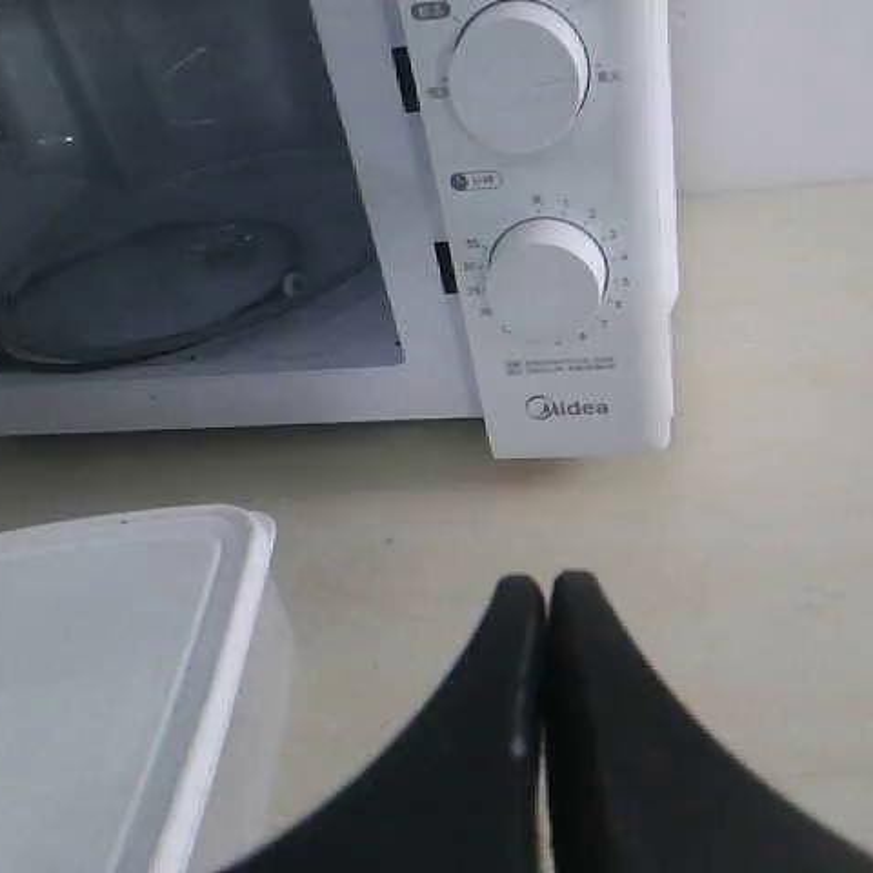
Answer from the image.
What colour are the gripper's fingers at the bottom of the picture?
Black
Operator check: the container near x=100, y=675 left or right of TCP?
left
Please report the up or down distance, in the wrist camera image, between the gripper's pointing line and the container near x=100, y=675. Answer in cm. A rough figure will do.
down 12
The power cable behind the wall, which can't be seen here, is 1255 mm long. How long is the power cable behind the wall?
1255 mm
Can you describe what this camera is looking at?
The camera looks at a pale, light-wood-coloured surface with a Midea microwave at the back, which has two round dials on its control panel. A whitish plastic box with a lid sits at the lower left. The two gripper fingers reach in from the bottom edge, with their tips close together.
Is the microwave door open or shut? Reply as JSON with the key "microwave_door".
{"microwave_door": "shut"}
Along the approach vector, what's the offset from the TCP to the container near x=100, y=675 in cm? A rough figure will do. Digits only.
15
